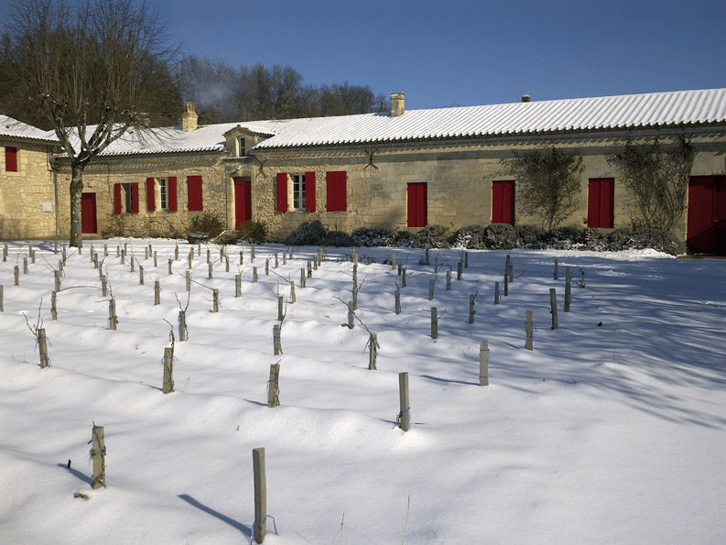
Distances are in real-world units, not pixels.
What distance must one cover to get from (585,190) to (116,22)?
14.1 meters

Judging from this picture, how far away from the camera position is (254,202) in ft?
67.8

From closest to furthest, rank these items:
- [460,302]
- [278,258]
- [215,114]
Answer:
[460,302] → [278,258] → [215,114]

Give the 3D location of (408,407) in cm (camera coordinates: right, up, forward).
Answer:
(33, -96, 413)

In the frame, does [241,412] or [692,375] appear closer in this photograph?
[241,412]

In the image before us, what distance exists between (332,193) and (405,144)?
2978 mm

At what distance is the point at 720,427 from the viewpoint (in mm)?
4186

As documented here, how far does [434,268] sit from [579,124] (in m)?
7.79

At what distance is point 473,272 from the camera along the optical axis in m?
11.2

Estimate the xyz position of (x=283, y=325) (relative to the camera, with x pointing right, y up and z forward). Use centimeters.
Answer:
(-99, -66, 724)

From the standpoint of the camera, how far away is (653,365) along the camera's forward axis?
556 cm

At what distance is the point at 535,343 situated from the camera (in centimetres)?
661

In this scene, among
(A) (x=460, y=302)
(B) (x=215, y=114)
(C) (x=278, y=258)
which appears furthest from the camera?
(B) (x=215, y=114)

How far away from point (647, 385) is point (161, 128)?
2081 cm

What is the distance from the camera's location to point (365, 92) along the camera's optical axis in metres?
50.5

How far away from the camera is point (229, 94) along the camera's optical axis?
48133mm

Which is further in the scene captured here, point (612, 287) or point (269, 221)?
point (269, 221)

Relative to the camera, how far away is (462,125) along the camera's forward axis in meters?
18.3

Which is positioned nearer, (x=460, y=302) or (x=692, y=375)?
(x=692, y=375)

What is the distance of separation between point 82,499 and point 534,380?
375cm

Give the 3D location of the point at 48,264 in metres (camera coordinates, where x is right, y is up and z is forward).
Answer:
(-6.47, 0.17, 11.93)

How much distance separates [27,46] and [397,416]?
16598 millimetres

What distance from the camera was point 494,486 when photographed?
11.3 feet
